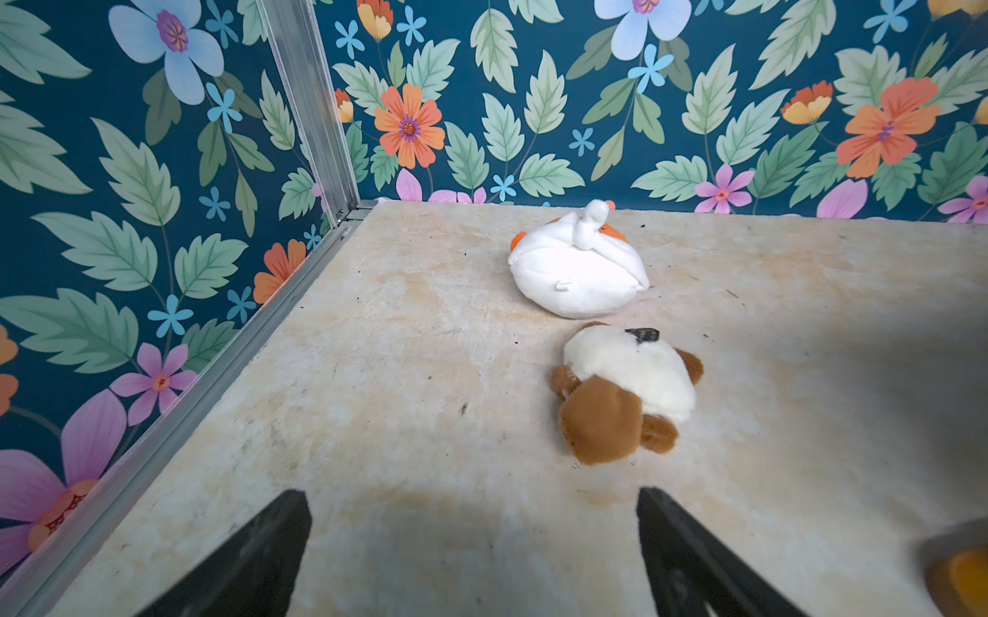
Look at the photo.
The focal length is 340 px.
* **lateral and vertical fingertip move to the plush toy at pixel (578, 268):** right: 6.8 centimeters / up: 0.6 centimeters
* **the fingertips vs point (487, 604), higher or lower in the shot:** higher
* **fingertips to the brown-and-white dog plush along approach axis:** 9.3 centimeters
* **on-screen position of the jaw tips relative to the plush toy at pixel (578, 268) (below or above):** below
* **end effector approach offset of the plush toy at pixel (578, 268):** 15.9 centimeters
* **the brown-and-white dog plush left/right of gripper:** right
